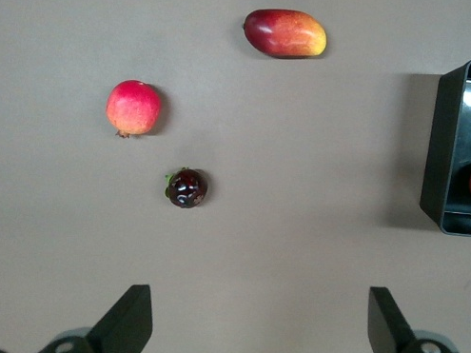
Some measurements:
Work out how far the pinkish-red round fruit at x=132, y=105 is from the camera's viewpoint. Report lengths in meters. 0.515m.
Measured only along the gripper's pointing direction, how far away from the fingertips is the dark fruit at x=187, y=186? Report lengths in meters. 0.392m.
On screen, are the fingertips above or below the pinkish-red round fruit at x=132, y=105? Below.
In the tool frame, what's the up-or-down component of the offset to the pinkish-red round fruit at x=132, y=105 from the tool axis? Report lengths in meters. Up 0.117m.
